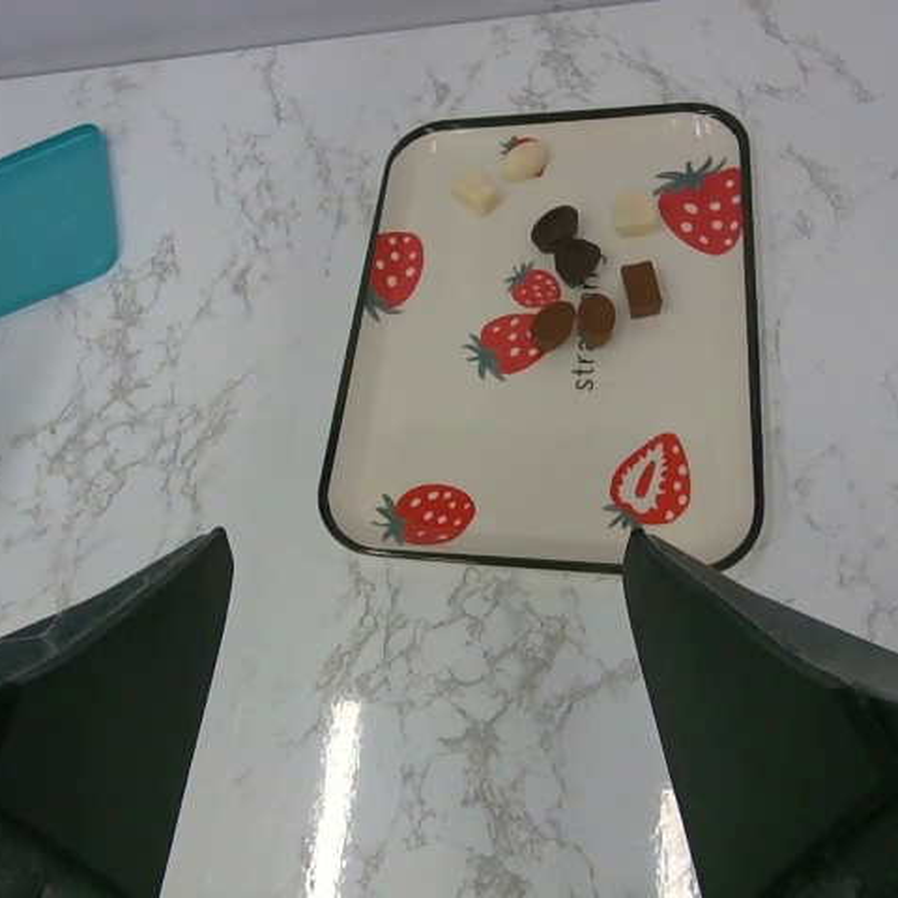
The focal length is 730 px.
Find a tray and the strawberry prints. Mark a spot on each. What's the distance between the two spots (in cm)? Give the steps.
Tray: at (455, 431), depth ≈ 48.1 cm
Strawberry prints: at (434, 509), depth ≈ 46.2 cm
Difference across the image ≈ 5.2 cm
Depth difference = 48.1 - 46.2 = 1.9 cm
Distance = √(difference across the image² + depth difference²) = √(5.2² + 1.9²) = 5.5 cm
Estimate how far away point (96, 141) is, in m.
0.682
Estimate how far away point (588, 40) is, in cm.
60.1
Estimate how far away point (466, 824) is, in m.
0.390
